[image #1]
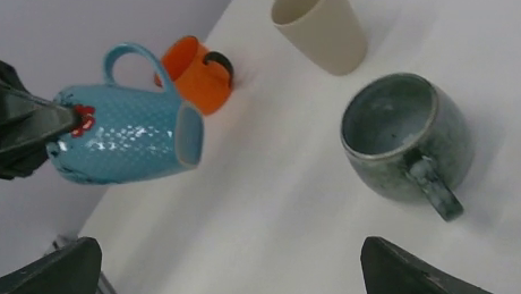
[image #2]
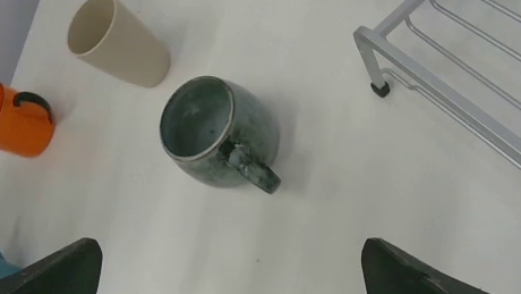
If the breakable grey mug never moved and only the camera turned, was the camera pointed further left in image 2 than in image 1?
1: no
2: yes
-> 1
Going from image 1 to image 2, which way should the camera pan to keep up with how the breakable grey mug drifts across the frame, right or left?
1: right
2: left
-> 2
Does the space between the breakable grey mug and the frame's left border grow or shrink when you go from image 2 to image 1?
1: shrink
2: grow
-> 2
